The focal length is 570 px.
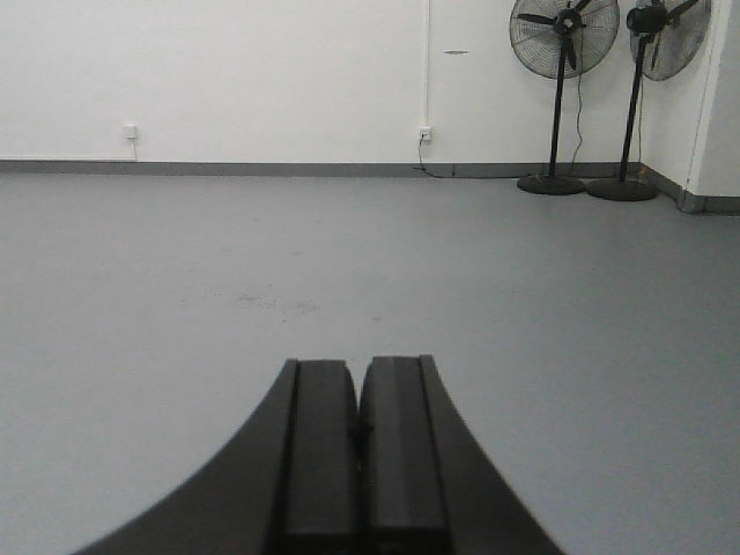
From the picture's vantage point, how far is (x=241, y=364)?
1.767 m

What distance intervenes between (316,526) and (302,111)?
378.1 centimetres

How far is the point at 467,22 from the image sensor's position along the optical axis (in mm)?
3448

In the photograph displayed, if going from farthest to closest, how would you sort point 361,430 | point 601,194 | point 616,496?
point 601,194, point 616,496, point 361,430

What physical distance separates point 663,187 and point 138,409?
300.1cm

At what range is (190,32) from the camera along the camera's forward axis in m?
3.617

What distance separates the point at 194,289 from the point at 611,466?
1592 mm

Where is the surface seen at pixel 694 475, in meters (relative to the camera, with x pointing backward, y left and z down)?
(-1.311, -0.770, 0.511)

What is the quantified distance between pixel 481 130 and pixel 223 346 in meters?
2.433

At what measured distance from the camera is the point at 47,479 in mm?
1341

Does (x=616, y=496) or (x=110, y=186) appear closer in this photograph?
(x=616, y=496)

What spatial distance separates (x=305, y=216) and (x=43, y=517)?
205.4 centimetres

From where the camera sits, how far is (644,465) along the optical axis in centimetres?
134.5

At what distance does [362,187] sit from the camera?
141.48 inches

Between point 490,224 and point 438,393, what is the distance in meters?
2.826

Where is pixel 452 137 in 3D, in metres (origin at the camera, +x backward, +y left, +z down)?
(-3.703, -0.622, -0.746)

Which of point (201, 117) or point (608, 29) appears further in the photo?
point (201, 117)

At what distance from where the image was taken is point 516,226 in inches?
113.85

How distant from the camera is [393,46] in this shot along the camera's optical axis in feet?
11.612

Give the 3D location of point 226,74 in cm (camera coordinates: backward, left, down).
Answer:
(-369.0, 84.1, -114.4)

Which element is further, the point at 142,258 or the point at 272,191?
the point at 272,191

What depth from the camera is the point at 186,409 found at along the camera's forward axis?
1.572 metres

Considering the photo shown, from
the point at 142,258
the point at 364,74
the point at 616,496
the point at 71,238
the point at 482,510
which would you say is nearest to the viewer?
the point at 482,510
